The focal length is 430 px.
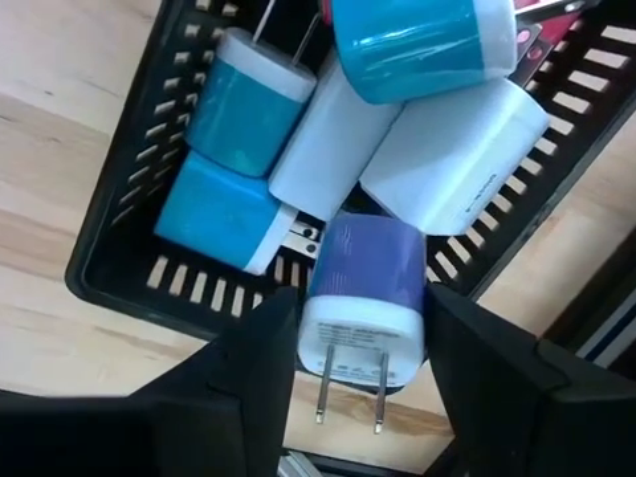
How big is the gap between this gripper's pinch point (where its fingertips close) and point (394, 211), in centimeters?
3.0

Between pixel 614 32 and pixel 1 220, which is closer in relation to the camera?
pixel 614 32

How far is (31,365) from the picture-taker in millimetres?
206

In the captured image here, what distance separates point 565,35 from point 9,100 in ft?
0.59

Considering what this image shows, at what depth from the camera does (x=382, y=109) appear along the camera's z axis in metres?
0.12

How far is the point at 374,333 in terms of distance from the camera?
0.311 feet

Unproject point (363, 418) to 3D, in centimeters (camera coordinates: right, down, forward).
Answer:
(2.6, 10.2, 24.5)

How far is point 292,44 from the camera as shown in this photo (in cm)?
13.8

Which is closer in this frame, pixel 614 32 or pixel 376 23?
pixel 376 23

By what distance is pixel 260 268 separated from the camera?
0.472 ft

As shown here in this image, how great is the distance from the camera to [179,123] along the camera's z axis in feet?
0.41

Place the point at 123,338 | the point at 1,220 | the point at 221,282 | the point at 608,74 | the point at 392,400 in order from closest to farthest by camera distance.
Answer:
the point at 608,74
the point at 221,282
the point at 1,220
the point at 123,338
the point at 392,400

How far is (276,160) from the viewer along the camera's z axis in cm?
13.2

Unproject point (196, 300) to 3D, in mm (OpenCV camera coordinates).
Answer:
(-38, 19, 137)

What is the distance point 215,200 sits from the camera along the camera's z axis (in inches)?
5.13

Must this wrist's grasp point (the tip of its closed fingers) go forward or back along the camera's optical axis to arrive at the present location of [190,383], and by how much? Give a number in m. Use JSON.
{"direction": "back", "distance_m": 0.048}

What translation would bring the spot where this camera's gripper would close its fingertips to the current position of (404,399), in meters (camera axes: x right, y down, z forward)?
(0.035, 0.072, 0.131)

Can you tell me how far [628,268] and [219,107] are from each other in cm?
19.3

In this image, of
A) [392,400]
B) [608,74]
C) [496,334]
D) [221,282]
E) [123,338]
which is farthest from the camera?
[392,400]

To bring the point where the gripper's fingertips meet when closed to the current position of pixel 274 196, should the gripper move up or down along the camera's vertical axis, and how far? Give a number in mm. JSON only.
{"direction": "up", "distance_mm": 31}

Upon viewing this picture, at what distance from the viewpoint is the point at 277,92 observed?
11.9 cm

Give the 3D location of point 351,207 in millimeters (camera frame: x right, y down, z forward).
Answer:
(11, -10, 138)

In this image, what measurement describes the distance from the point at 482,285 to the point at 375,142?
2.12 inches

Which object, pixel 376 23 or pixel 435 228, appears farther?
pixel 435 228

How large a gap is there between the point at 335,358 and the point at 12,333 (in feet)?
0.56

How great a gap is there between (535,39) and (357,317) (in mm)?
93

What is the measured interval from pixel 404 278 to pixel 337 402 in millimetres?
157
